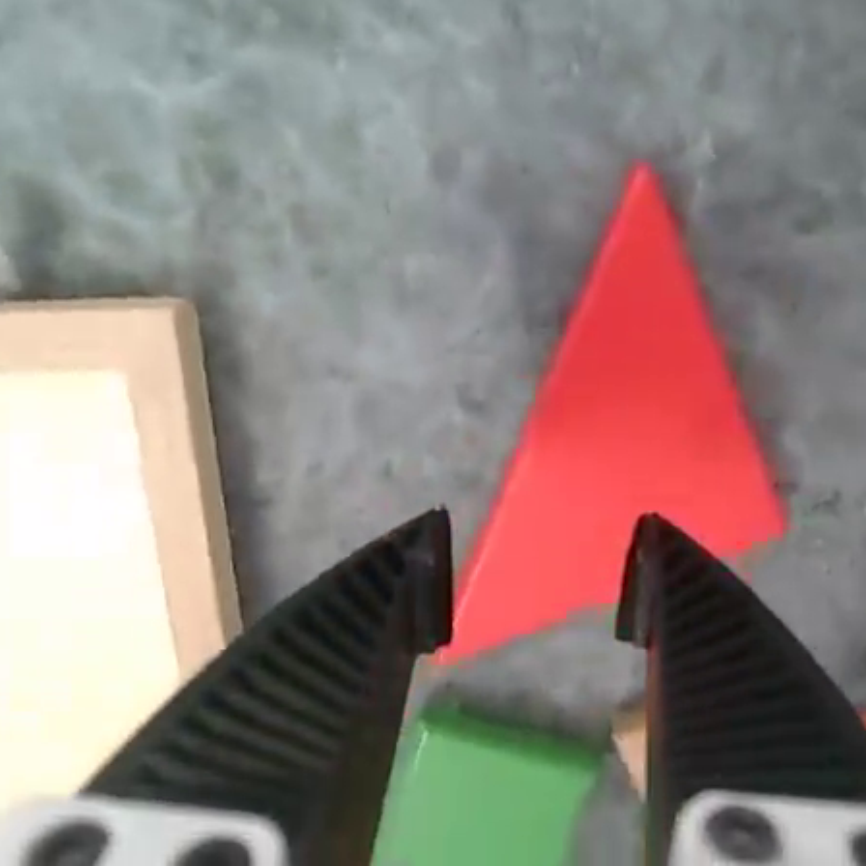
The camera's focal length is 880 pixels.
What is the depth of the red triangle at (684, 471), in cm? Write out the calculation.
Physical span ≈ 4.8 cm
Opposite edges: (532, 409), (782, 512)
Span in the image = √((782 - 532)² + (512 - 409)²) = 270 px
Distance from the camera = focal length × physical span / span in the image = 880 × 4.8 / 270 = 15.6 cm
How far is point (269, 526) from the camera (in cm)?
16.2
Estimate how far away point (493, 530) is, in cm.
16.0
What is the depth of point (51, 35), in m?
0.14
